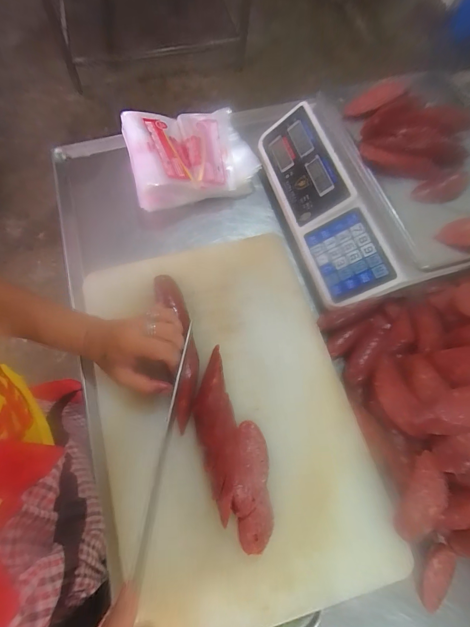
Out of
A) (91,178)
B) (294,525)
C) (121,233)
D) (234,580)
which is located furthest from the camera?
(121,233)

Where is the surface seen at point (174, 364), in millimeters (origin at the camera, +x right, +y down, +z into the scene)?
(-67, 55, 307)

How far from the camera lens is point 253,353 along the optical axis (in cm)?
38.1

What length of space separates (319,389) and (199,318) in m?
0.177

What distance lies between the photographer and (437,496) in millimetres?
314

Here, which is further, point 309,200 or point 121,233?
point 121,233

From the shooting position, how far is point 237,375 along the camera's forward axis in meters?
0.370

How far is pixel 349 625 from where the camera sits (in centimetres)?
30.2

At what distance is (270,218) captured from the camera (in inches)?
19.77

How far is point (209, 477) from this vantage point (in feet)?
0.978

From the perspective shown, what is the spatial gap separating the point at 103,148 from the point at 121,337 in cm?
41.6

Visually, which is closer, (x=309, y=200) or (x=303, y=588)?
(x=303, y=588)

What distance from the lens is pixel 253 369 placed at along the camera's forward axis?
37.5cm

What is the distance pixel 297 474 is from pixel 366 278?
259 millimetres

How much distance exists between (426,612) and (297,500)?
0.169m

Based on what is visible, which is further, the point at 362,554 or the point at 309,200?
the point at 309,200

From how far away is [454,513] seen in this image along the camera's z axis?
1.034 feet

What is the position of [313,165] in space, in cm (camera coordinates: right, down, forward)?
(11.3, -22.0, 45.8)

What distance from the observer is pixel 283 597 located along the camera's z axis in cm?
28.7

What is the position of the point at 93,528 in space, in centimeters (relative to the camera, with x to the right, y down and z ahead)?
(-14.3, 21.5, 27.1)

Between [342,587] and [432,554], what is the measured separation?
0.109m

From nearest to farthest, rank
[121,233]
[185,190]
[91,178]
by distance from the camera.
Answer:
[185,190]
[91,178]
[121,233]

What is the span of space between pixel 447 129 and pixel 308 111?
0.192 m
